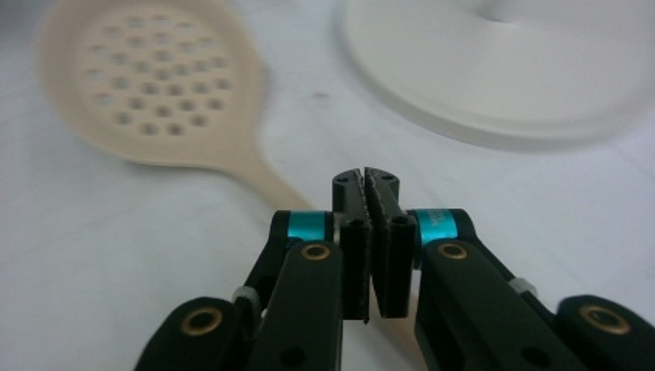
[request] whats closer to the camera the spot at pixel column 535, row 283 or the spot at pixel column 159, row 183
1. the spot at pixel column 159, row 183
2. the spot at pixel column 535, row 283
[reply] 2
[request] From the viewpoint of this shot, is the spot at pixel column 629, row 158 under 3 in away?
1. No
2. Yes
[reply] 1
[request] Next: the spot at pixel column 238, row 90 or the spot at pixel column 541, row 176, which is closer to the camera?
1. the spot at pixel column 238, row 90
2. the spot at pixel column 541, row 176
[reply] 2
[request] Tell me the distance from the viewpoint to the spot at pixel column 99, row 73.
1. 3.2 in
2. 0.8 in
3. 6.7 in
4. 1.6 in
[reply] 3
[request] What depth does the camera see the spot at pixel column 133, row 186 at?
1. 6.8 in
2. 3.8 in
[reply] 1
[request] Measure the straight-line distance from the spot at pixel column 159, row 183 to the spot at pixel column 133, row 186.
1. 0.5 in
2. 3.1 in
3. 1.0 in
4. 1.7 in
[reply] 1
[request] How far apart, point to point, are the spot at pixel column 238, row 90 and the spot at pixel column 99, row 73?
1. 2.7 in
2. 6.0 in
3. 13.1 in
[reply] 1
[request] Estimate the true distance between the spot at pixel column 629, row 158 and the spot at pixel column 541, row 176.
1. 1.0 in
2. 1.9 in
[reply] 2
